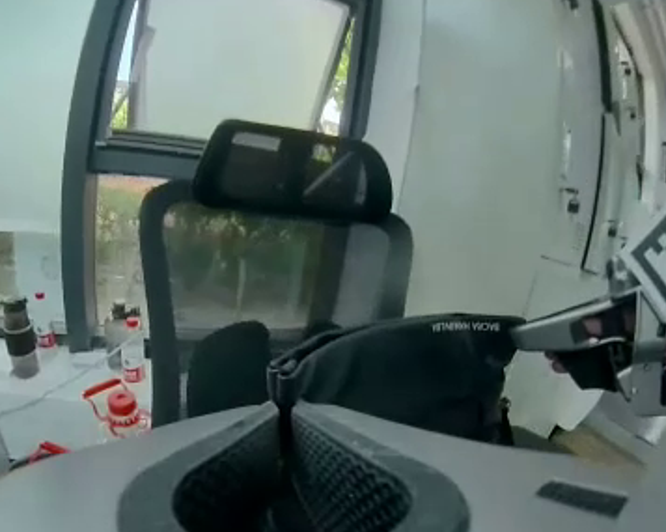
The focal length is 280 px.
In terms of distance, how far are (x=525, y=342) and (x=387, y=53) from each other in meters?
1.036

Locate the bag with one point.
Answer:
(422, 378)

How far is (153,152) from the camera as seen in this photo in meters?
0.711

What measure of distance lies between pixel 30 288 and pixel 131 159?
1.995ft

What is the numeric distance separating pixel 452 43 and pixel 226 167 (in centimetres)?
70.2

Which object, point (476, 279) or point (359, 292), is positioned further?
point (476, 279)

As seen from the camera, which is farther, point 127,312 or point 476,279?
point 127,312

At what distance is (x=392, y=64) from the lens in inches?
33.83

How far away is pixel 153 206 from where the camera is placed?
1.288 ft

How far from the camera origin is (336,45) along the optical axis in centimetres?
101.0

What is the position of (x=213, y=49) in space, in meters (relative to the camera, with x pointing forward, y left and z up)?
(0.831, 0.407, 0.814)

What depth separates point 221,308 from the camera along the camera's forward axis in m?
0.437

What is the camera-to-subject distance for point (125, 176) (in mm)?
728

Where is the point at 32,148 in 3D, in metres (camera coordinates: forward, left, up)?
(0.543, 0.921, 0.391)

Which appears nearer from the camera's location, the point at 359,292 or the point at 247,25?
the point at 359,292

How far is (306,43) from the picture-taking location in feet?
3.164

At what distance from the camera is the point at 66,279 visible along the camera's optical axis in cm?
63.4

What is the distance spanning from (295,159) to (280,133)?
0.054m
